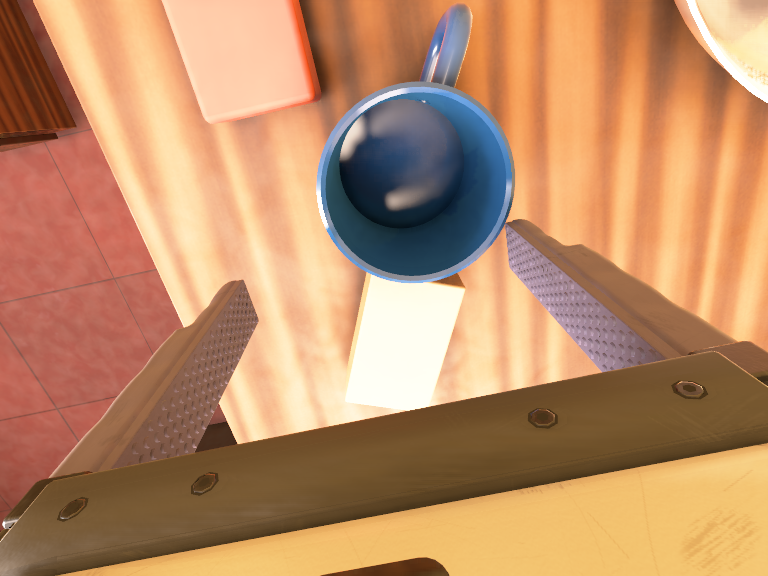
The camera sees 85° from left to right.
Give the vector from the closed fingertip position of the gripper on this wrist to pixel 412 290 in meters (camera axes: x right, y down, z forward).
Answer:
(0.021, 0.009, 0.051)

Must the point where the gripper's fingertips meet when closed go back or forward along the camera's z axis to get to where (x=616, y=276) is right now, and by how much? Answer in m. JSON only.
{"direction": "back", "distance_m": 0.079}

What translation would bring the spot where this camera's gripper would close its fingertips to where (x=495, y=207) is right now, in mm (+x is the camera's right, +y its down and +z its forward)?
(57, -32, -5)

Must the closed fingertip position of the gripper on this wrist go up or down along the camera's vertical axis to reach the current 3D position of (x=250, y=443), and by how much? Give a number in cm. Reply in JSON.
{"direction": "down", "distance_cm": 3.7}

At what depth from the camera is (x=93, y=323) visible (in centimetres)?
118.1

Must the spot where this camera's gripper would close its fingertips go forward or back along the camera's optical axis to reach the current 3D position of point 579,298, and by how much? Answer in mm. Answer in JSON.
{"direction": "back", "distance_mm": 76}

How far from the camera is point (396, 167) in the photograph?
10.33 inches

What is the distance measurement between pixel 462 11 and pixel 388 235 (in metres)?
0.123

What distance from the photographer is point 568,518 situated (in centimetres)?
5.3

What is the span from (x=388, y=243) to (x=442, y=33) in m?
0.110

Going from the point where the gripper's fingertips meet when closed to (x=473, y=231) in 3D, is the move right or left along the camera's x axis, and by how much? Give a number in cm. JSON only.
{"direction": "right", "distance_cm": 5.0}

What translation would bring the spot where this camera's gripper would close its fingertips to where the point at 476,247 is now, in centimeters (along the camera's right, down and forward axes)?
(4.8, -1.2, -0.4)

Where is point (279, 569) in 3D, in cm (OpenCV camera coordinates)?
(-1.4, 3.7, 5.5)

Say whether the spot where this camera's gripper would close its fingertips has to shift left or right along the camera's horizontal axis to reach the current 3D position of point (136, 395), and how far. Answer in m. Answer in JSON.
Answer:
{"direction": "left", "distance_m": 0.070}

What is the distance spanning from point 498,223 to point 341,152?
11.3 centimetres

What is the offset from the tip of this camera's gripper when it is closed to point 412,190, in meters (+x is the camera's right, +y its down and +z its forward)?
(0.021, -0.055, 0.061)

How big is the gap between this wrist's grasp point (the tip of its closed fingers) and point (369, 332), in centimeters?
7.2

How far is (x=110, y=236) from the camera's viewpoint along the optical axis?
108.4 cm

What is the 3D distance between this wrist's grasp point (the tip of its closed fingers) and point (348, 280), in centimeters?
9.3

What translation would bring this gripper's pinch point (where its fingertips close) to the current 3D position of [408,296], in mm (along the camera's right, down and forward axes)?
(18, 13, 53)
